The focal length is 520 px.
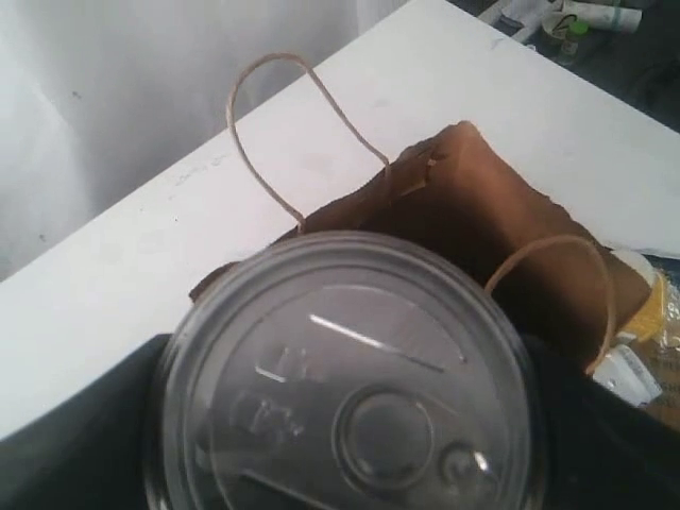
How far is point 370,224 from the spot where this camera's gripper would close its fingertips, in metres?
0.247

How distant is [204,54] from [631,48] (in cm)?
164.7

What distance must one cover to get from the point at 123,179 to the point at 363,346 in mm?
711

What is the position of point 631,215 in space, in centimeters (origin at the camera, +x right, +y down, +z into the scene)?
(34.0, -1.9, 61.3)

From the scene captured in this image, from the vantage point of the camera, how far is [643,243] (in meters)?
0.592

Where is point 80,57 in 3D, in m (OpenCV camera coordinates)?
(-0.283, -0.190, 0.579)

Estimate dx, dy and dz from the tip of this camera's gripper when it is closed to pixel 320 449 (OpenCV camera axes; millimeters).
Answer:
(-4, 0, -42)

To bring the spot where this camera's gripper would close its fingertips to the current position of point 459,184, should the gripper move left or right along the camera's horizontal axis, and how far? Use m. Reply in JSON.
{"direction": "right", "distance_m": 0.087}

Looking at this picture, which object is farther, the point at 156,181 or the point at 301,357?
the point at 156,181

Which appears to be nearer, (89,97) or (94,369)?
(94,369)

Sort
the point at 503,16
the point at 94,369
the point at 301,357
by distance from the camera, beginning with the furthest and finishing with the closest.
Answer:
the point at 503,16 → the point at 94,369 → the point at 301,357

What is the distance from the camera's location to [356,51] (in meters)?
0.778

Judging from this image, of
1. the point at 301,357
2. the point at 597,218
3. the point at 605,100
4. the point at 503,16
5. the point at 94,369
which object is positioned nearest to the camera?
the point at 301,357

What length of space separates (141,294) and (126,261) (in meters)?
0.050

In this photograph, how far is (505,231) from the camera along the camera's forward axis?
38.2cm

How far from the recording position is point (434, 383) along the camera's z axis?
0.083m

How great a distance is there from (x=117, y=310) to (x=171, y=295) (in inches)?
2.33

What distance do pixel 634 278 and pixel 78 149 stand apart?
2.040 feet

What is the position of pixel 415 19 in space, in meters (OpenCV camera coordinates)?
(0.119, -0.326, 0.809)

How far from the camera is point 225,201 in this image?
2.125 feet

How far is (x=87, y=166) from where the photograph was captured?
68.1 cm

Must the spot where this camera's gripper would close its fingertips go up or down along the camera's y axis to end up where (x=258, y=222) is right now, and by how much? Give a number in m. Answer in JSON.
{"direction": "up", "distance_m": 0.043}

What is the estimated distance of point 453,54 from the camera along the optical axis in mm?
764

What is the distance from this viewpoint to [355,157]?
675 millimetres

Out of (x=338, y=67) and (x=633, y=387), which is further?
(x=338, y=67)

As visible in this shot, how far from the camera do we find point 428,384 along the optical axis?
0.083m

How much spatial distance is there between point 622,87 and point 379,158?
4.516ft
